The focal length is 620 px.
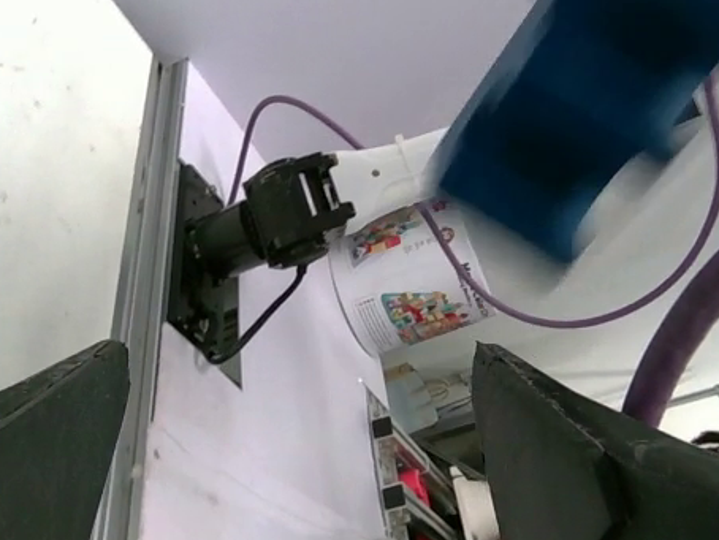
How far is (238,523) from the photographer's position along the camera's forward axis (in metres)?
0.49

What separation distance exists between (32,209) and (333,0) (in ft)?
1.53

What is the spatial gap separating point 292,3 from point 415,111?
0.23 meters

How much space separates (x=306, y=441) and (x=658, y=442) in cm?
62.4

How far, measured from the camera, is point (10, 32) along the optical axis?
1.414ft

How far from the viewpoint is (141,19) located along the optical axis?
2.287 ft

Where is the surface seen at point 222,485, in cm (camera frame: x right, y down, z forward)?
(-10.9, 17.1, 48.4)

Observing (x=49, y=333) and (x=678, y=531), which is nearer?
(x=678, y=531)

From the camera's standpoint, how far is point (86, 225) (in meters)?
0.44

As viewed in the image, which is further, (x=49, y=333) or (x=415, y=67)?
(x=415, y=67)

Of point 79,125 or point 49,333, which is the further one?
point 79,125

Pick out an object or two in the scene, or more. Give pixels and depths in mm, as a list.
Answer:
- blue block [616,73]: 114 mm

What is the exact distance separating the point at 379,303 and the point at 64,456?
87.4 centimetres

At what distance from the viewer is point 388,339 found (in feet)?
3.33

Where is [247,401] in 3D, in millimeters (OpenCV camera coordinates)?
(-105, 123, 575)

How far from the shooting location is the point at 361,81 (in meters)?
0.81

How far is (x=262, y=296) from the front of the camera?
0.70 metres

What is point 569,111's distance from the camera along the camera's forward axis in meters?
0.12
